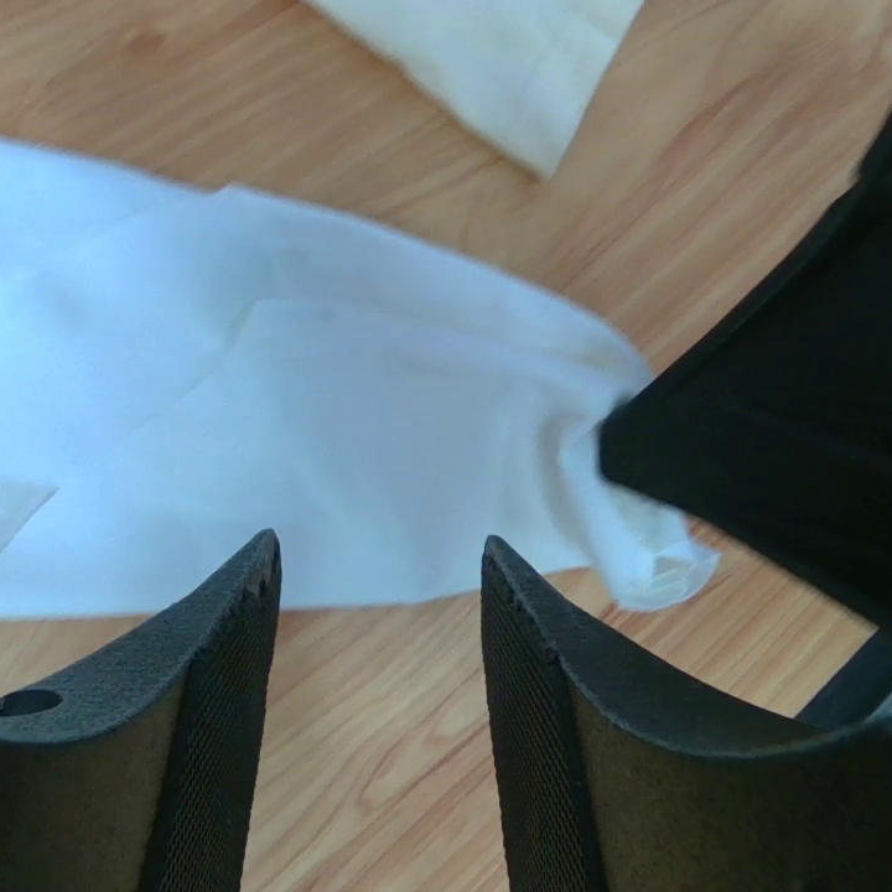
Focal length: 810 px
How far to the side of the end effector does the white cloth seen at (120, 367) lie? Give it in mm.
Left by 62 mm.
